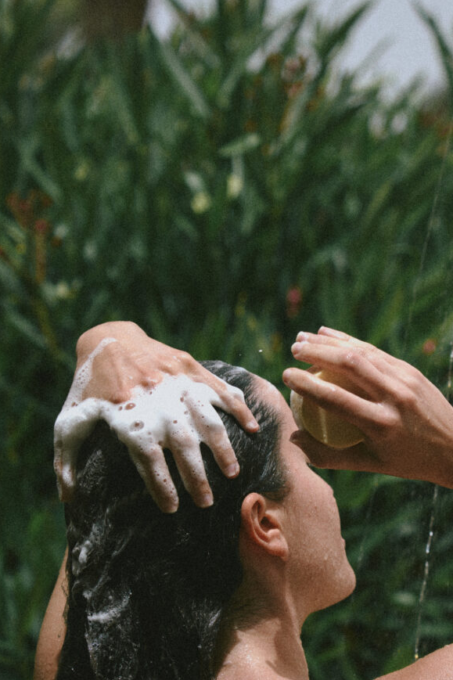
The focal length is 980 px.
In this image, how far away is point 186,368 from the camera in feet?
3.75

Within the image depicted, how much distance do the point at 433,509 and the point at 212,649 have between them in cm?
125

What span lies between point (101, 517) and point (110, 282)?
1495mm

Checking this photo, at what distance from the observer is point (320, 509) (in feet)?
3.92

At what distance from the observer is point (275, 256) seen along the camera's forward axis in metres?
2.60

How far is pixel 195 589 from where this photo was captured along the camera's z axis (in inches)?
43.8

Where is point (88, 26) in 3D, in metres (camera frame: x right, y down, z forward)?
(-0.74, -1.67, 5.39)

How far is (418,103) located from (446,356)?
1158 mm

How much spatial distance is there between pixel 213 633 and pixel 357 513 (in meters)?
1.17

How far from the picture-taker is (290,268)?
261 centimetres

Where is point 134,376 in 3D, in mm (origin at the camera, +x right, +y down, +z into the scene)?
(-105, 42, 1122)

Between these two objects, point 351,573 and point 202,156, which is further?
point 202,156

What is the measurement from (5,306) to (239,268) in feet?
1.98

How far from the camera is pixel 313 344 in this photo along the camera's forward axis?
3.36 ft

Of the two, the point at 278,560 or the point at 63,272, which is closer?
the point at 278,560

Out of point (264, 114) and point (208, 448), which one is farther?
point (264, 114)

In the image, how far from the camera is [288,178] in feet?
8.47

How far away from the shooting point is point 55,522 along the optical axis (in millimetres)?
2205

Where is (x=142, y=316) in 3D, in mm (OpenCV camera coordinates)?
(-224, -61, 2636)

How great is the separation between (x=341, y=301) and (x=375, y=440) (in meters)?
1.33

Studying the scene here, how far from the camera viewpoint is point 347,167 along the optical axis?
107 inches
